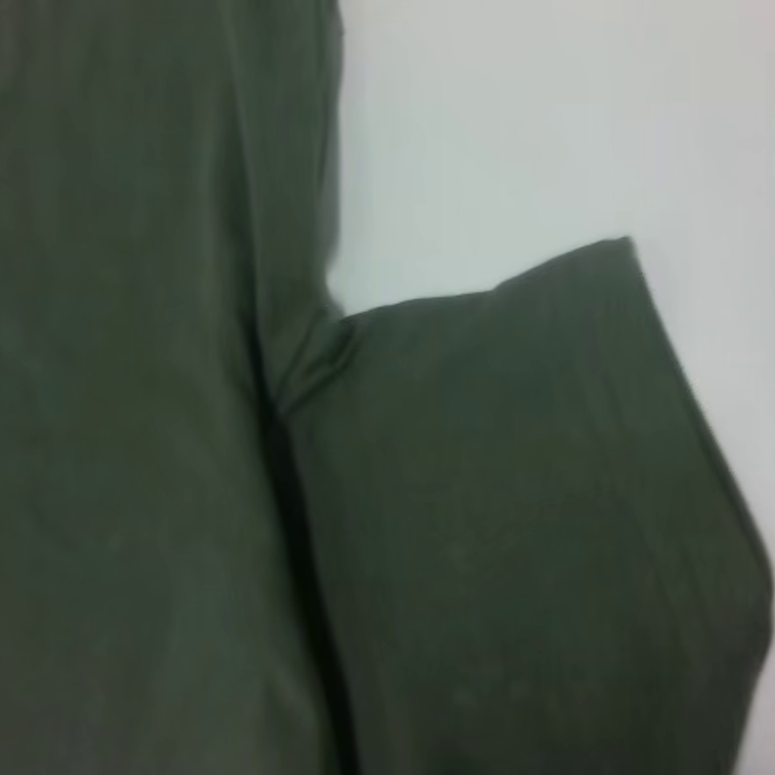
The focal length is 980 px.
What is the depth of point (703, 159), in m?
0.241
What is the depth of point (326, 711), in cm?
22.3
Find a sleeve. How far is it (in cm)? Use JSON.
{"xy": [519, 515], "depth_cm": 22.5}
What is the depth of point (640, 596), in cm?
20.7
